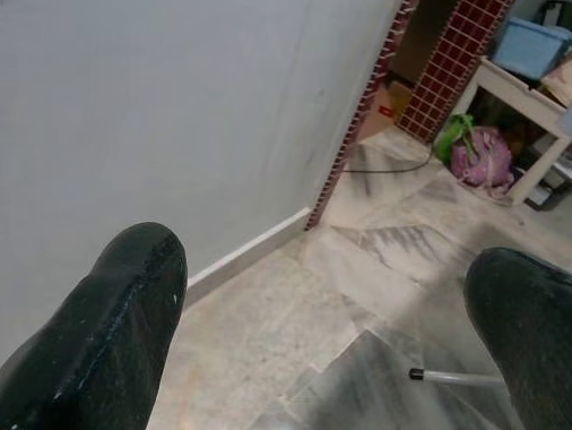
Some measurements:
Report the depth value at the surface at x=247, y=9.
Roughly 641 mm.
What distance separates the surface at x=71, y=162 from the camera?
Its depth is about 565 mm.
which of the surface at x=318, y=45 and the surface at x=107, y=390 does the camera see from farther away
the surface at x=318, y=45
